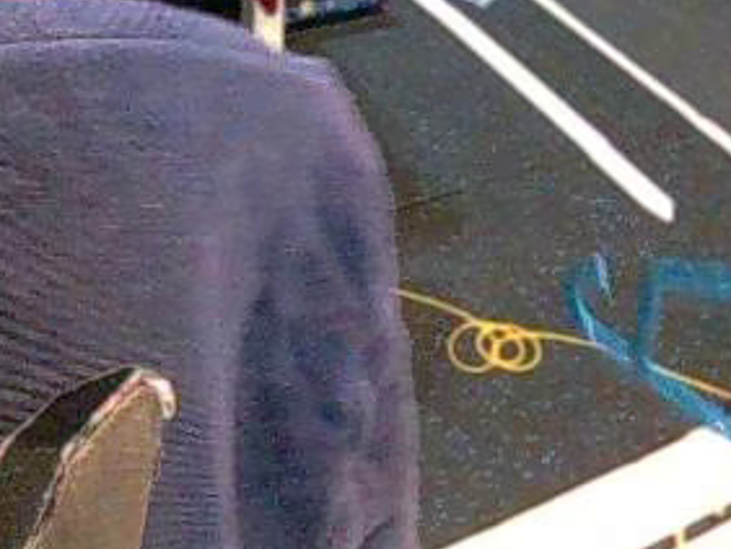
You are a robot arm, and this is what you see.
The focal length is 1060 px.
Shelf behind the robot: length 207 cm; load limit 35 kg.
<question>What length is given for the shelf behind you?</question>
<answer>207 cm</answer>
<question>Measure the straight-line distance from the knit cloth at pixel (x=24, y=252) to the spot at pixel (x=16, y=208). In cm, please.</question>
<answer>0.5 cm</answer>
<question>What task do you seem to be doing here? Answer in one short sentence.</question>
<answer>I seem to be handling a piece of fabric, though the exact task isn't clear.</answer>
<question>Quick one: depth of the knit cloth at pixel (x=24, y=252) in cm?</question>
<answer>10.7 cm</answer>
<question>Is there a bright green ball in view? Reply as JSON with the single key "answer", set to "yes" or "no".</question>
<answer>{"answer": "no"}</answer>
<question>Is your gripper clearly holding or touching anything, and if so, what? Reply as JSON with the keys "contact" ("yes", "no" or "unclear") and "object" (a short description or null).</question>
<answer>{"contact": "unclear", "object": "purplish-grey ribbed fabric"}</answer>
